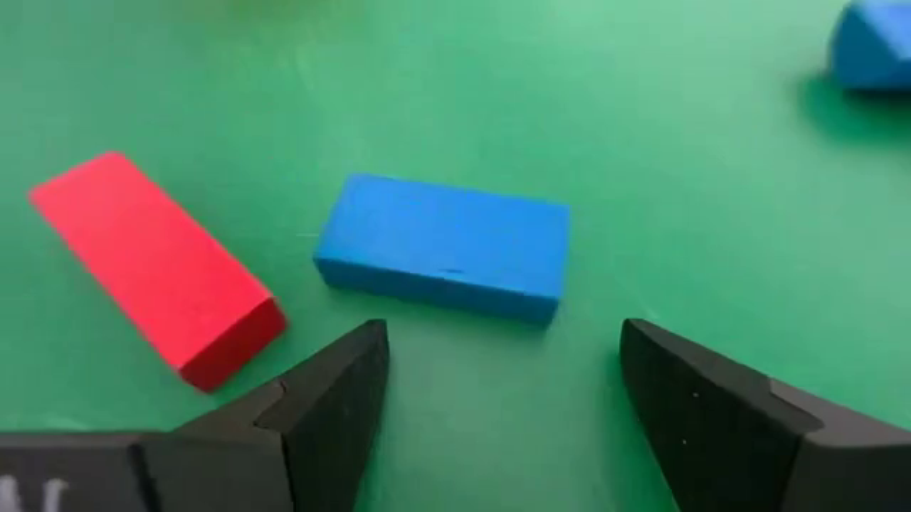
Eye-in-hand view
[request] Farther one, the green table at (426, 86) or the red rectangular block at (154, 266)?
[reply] the green table
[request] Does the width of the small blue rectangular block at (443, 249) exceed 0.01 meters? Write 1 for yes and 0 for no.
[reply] 1
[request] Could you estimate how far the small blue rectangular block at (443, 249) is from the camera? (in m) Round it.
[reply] approximately 0.11 meters
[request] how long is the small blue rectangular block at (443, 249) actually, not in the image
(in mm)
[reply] approximately 59 millimeters
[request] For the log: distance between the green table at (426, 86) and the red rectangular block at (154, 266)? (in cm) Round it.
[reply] approximately 11 centimeters
